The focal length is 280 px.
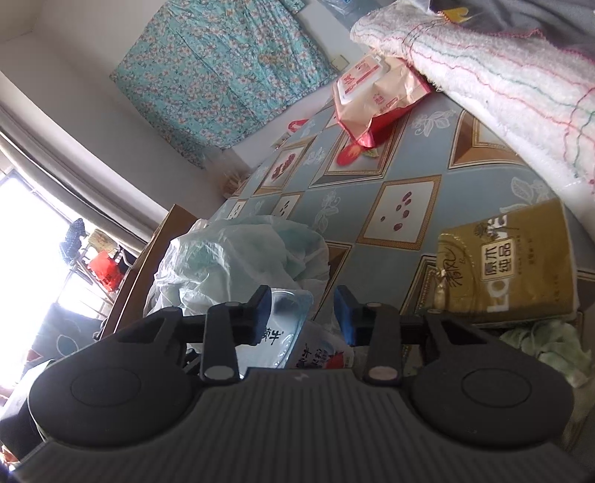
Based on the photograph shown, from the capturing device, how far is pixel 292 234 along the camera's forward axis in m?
0.247

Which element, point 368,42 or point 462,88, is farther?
point 368,42

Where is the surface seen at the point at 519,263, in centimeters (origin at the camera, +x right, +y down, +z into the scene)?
(9.0, 1.5, 8.9)

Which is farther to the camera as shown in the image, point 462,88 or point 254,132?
point 254,132

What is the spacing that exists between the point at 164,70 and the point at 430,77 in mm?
1889

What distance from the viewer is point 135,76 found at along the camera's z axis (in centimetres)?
150.1

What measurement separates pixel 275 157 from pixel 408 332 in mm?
532

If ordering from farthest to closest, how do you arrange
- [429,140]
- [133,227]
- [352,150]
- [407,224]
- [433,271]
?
[133,227], [352,150], [429,140], [407,224], [433,271]

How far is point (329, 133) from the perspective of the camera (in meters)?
0.425

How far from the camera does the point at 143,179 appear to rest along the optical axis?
152.7 cm

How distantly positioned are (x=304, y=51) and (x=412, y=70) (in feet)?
4.969

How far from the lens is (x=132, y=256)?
1753 millimetres

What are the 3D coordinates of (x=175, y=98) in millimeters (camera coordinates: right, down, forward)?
(-865, -888, 1627)

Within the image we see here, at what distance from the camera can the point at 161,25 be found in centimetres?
128.4

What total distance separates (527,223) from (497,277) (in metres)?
0.029

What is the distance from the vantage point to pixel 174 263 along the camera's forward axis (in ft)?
0.746

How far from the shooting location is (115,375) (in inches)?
1.86

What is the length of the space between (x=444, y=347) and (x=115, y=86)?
7.566 ft

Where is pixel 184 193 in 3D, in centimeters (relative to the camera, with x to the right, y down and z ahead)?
(-78.7, -23.2, 175.2)

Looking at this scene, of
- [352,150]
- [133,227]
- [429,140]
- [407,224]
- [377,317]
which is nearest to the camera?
[377,317]

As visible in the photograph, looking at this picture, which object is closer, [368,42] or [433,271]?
[433,271]

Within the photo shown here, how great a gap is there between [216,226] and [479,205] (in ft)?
0.696

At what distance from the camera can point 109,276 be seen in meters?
1.835
